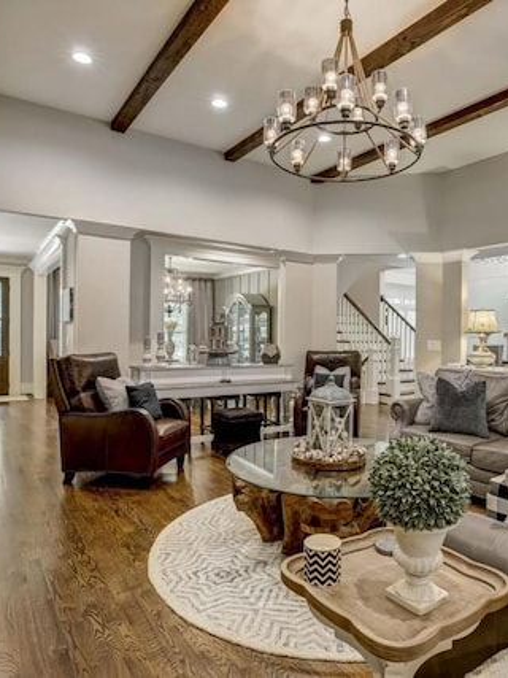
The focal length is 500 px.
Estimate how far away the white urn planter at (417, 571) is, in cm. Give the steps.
Edge pixels: (417, 530), (417, 614)
Real size ≈ 22.0 cm
Size in pixels = 614 - 530 = 84 px
Depth = focal length · real size / size in pixels = 500 · 22.0 / 84 = 131.0 cm
